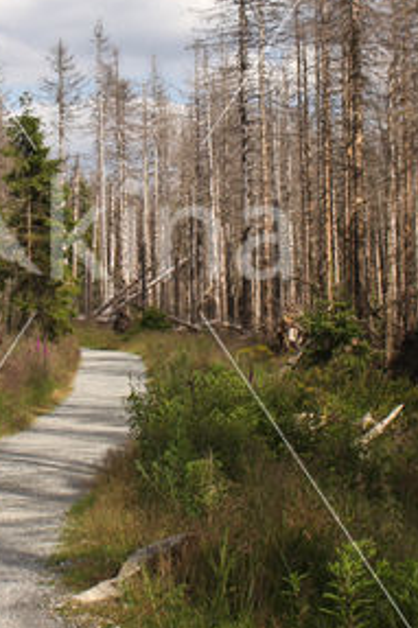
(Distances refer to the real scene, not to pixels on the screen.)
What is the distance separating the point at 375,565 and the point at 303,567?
2.60 ft

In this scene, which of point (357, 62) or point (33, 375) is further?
point (357, 62)

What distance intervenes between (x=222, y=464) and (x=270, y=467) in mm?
446

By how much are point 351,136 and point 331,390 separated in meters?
11.8

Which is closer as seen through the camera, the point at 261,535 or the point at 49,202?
the point at 261,535

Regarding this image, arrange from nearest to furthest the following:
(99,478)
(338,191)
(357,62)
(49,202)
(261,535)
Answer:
(261,535), (99,478), (357,62), (49,202), (338,191)

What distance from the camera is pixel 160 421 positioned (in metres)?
10.1

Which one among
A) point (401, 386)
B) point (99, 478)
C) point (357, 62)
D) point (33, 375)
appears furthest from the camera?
point (357, 62)

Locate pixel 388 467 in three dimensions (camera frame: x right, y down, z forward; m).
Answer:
(1.49, 1.27, 8.33)

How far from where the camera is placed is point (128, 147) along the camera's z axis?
6035cm

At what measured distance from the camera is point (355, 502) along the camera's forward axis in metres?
7.33

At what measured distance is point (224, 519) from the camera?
262 inches

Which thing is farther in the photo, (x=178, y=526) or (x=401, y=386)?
(x=401, y=386)

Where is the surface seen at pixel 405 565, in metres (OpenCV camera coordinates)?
(0.99, 1.28, 5.12)

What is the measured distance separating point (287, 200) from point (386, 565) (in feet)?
160

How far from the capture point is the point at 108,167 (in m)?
61.8

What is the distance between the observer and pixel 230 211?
169 feet

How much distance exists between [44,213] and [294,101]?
19756mm

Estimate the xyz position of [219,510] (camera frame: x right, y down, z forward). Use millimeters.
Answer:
(66, 1393, 6967)

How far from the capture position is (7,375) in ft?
55.3

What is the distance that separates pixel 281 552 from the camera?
19.6 feet

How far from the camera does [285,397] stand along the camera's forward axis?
1146 cm

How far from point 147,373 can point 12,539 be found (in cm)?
1525
